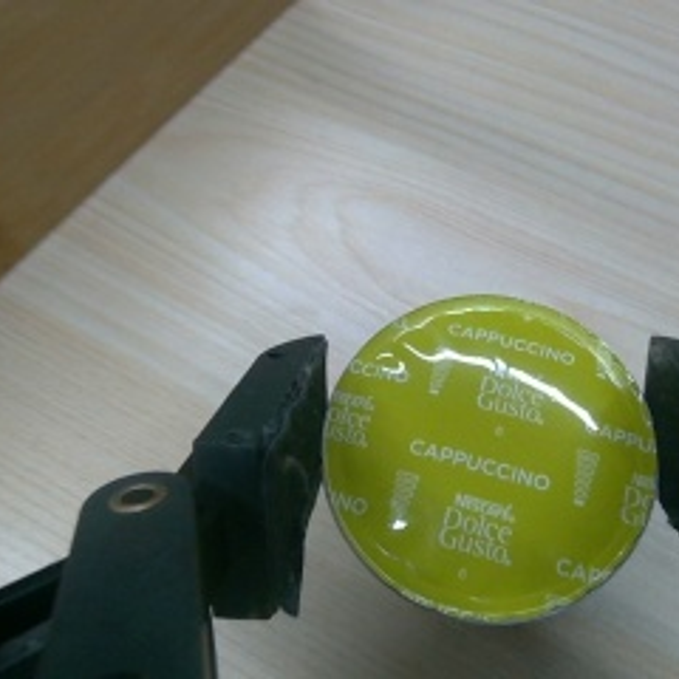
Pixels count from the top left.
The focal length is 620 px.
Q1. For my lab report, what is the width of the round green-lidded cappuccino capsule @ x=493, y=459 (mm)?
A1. 44 mm

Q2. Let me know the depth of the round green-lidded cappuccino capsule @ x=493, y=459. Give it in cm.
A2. 8.0 cm

